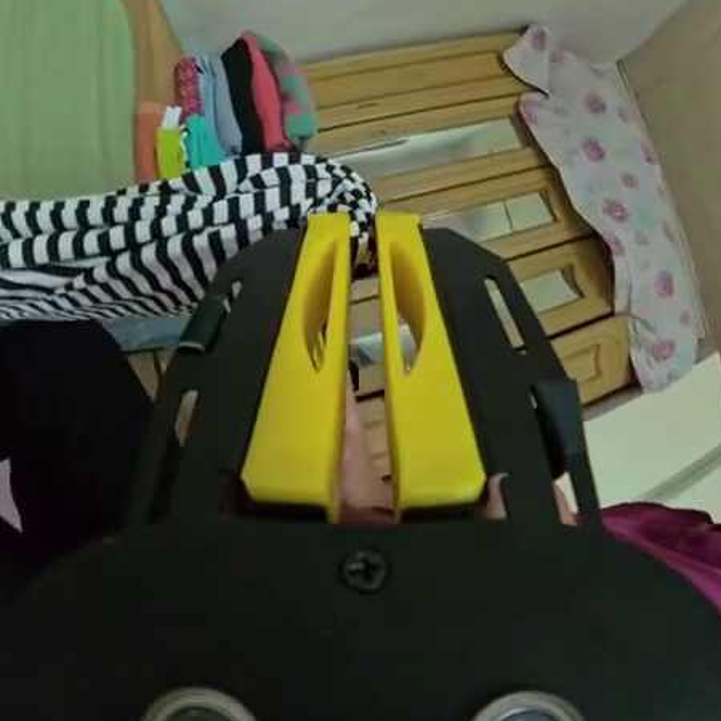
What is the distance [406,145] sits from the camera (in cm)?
249.6

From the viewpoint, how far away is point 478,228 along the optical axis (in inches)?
101.52

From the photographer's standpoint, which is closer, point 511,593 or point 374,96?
point 511,593

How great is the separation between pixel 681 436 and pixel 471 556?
359.7cm

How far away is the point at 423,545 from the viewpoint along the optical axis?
60 mm

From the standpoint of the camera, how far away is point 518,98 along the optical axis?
93.89 inches

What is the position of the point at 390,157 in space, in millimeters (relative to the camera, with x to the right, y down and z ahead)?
(183, -1212, 2523)

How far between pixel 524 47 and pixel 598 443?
2.584 metres

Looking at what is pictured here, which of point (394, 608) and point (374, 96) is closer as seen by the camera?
point (394, 608)

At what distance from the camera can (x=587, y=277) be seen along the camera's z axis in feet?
8.356

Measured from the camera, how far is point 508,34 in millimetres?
2326

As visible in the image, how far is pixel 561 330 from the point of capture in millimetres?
2565

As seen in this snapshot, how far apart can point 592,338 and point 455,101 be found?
169.7cm

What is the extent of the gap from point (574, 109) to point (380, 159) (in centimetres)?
131.5

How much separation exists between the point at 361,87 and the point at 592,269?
6.019 feet

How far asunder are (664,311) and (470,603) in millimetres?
3120

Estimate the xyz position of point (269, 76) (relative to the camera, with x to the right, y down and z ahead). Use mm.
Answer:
(-433, -1282, 1759)

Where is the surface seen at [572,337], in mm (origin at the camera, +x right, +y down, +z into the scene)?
(1274, -88, 2565)

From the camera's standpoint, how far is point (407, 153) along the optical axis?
2515 mm

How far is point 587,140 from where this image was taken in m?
2.363
